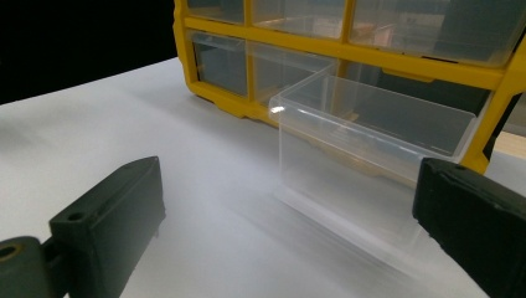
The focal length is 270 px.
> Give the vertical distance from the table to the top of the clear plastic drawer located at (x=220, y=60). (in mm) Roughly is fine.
100 mm
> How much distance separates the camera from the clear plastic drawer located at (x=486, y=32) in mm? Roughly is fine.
180 mm
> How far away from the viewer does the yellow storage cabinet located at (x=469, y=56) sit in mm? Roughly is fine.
190 mm
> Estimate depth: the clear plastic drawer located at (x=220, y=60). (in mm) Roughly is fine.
377 mm
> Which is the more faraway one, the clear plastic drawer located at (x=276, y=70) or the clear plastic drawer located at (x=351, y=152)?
the clear plastic drawer located at (x=276, y=70)
